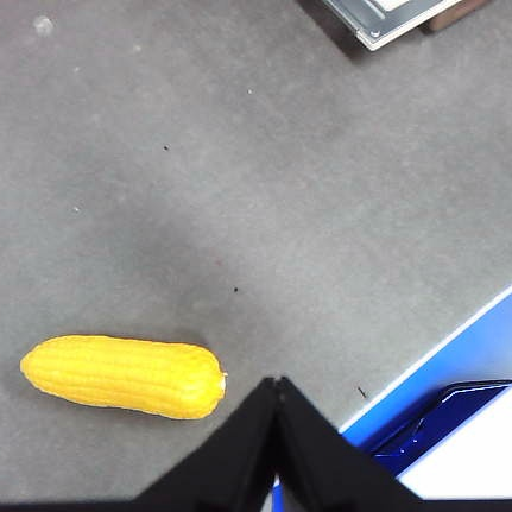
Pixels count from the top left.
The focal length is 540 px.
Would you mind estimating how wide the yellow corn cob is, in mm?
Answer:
44 millimetres
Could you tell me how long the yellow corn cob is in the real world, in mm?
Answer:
134 millimetres
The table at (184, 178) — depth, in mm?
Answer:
428 millimetres
